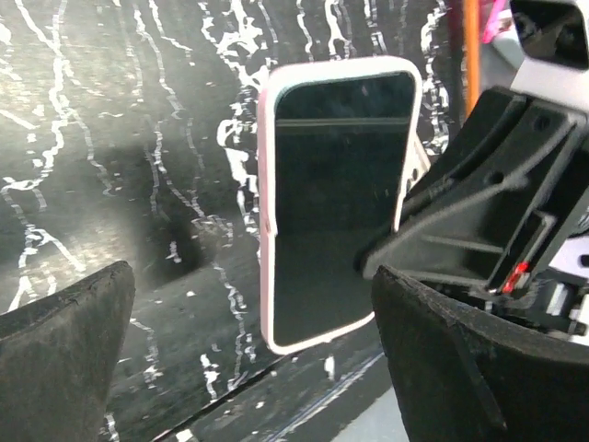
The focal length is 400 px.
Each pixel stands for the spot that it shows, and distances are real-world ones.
- What's the straight distance from pixel [161, 141] over to pixel [240, 173]? Round it.
- 7 centimeters
- What's the straight distance from pixel [455, 336] over to pixel [59, 409]? Round it.
- 9 centimeters
- What's the straight distance from pixel [366, 161] over to pixel [514, 51]? Round it.
- 47 centimeters
- Are the camera and pixel [240, 173] separated by more than 60 centimeters? (yes/no)
- no
- Could you estimate how far pixel [576, 29] is from the camera? Round it.
- 20 centimeters
- From this vantage point, how far off is pixel [455, 336]? Round it.
- 9 centimeters
- depth check: pixel [161, 141] vs pixel [514, 51], which is farther
- pixel [514, 51]
